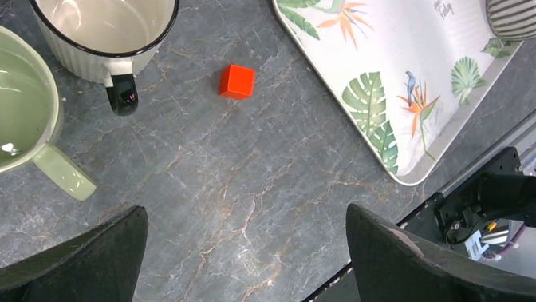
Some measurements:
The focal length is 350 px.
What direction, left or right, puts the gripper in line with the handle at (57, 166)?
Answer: left
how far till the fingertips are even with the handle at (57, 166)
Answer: 0.056 m
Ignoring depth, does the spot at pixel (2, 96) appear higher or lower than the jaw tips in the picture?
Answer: higher
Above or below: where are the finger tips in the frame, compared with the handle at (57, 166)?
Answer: below
